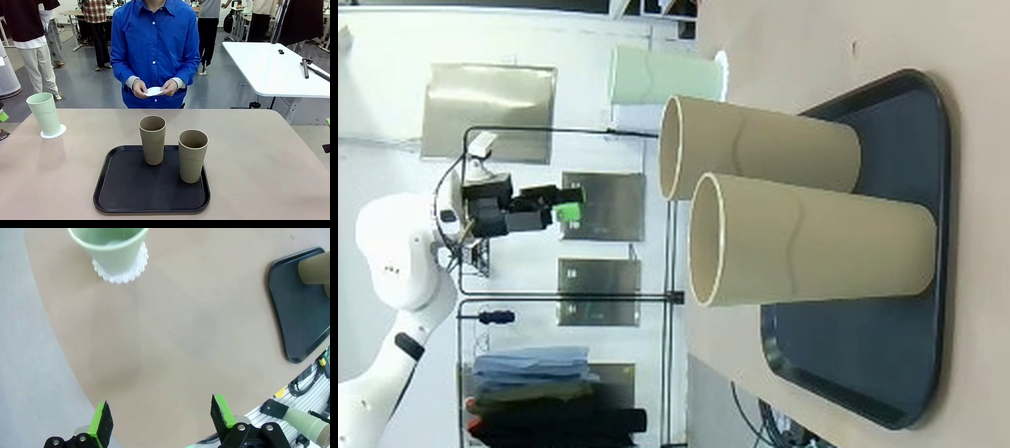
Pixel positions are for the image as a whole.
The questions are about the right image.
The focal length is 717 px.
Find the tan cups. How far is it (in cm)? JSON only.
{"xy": [802, 248], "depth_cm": 43.6}
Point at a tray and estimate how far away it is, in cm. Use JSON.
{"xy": [854, 349], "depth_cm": 59.9}
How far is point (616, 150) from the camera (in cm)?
435.5
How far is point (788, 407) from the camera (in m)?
0.736
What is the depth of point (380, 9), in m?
3.882
